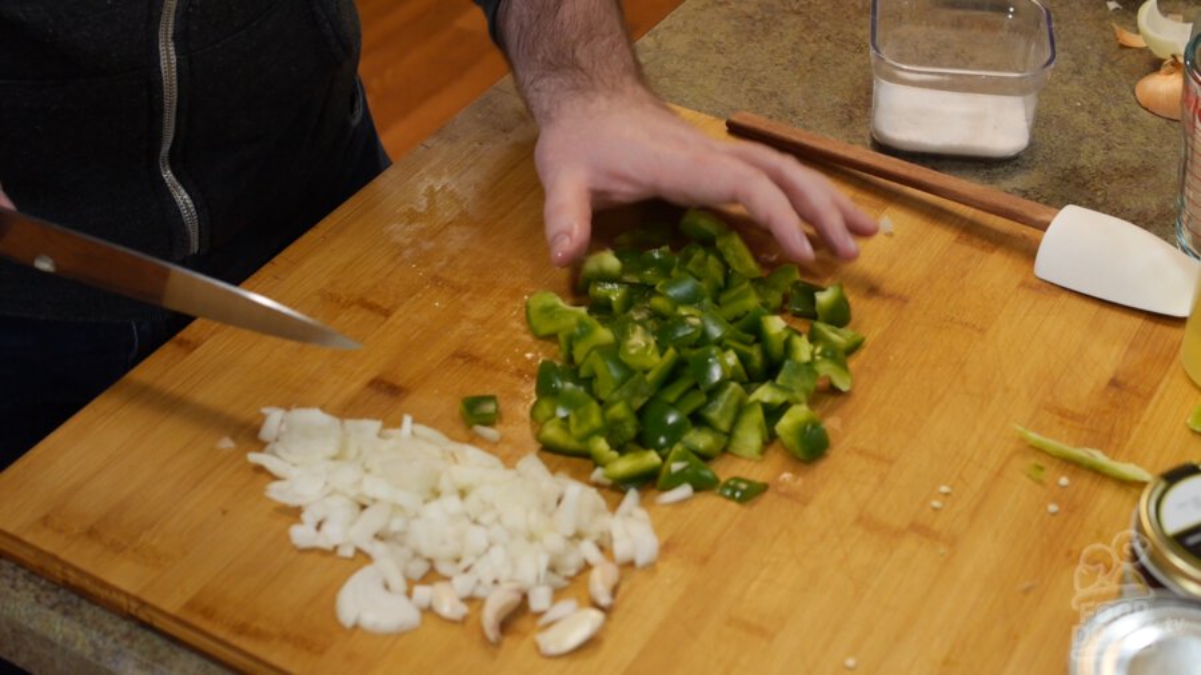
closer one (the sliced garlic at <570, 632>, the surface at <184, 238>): the sliced garlic at <570, 632>
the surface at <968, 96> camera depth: 1205 millimeters
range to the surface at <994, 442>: 1017 millimeters
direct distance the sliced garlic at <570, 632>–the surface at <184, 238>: 346 millimeters
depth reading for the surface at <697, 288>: 1077 millimeters
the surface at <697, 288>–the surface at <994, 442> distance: 166 millimeters
